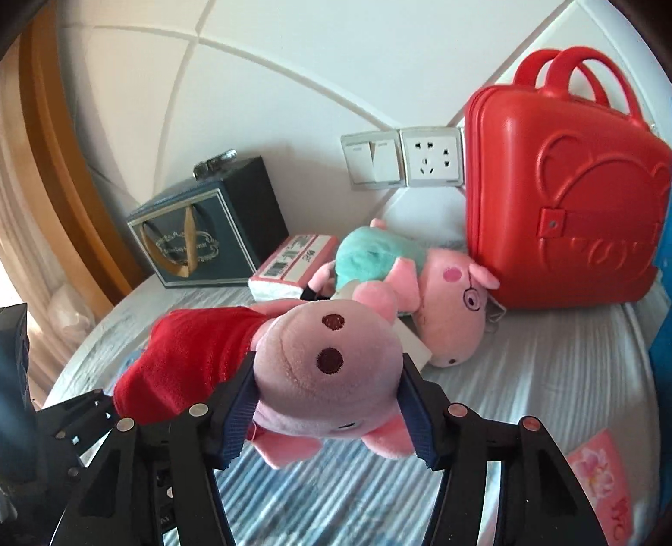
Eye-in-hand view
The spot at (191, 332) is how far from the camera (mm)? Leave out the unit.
128

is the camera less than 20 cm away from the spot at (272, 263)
no

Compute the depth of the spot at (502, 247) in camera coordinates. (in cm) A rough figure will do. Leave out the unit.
21

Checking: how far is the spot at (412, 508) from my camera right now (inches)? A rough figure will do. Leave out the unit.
5

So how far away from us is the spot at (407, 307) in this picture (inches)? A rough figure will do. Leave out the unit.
9

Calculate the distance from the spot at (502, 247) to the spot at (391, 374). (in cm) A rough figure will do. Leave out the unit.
19

